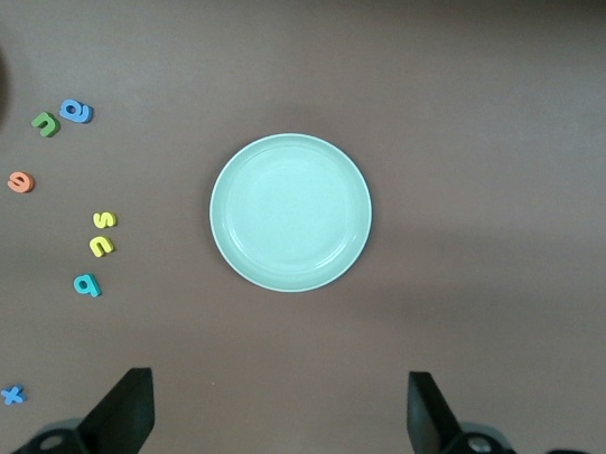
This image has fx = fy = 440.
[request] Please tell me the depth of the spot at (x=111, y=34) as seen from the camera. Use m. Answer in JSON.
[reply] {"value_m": 0.518}
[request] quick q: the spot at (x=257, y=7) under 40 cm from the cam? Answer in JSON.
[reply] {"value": false}
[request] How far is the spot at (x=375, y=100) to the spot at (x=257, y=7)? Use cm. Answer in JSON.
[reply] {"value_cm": 18.0}
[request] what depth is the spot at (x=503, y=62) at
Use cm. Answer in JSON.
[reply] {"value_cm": 52.7}
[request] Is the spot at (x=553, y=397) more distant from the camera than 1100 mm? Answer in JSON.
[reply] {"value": false}
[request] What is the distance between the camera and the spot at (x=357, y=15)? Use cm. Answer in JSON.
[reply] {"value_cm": 51.6}
